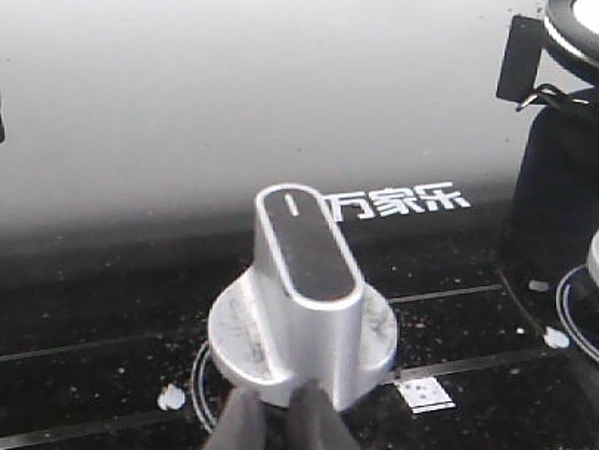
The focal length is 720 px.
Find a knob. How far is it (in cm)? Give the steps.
Pixel: (301, 319)
Endpoints: (273, 405), (341, 235)
Apparent size = √((341 − 273)² + (405 − 235)²) = 183 px
Physical size ≈ 3.7 cm
Depth = focal length × physical size / apparent size = 720 × 3.7 / 183 = 14.6 cm
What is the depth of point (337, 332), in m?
0.13
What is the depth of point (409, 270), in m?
0.21
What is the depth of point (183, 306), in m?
0.20
